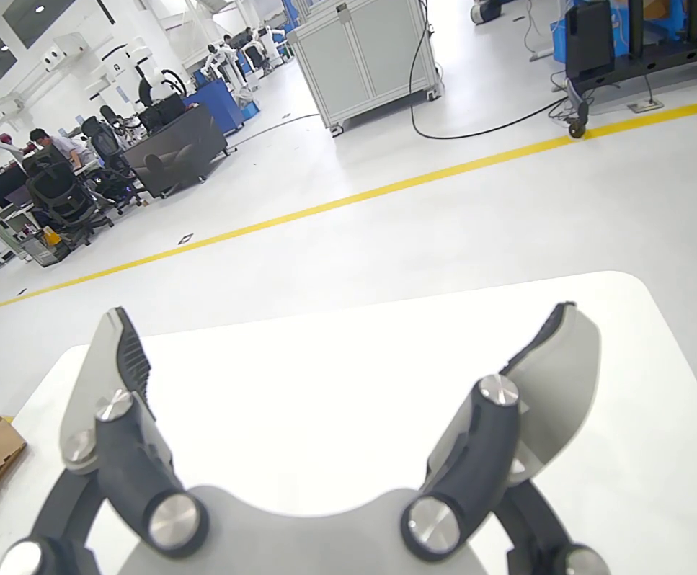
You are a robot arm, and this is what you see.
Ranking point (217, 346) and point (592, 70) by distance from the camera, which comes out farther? Point (592, 70)
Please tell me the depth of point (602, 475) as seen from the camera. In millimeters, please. 254 mm
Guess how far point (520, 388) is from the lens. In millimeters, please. 81 mm
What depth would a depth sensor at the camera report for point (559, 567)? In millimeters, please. 63 mm
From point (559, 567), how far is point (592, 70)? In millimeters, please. 2143 mm
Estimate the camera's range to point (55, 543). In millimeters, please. 58 mm
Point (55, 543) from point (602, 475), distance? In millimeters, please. 326 mm
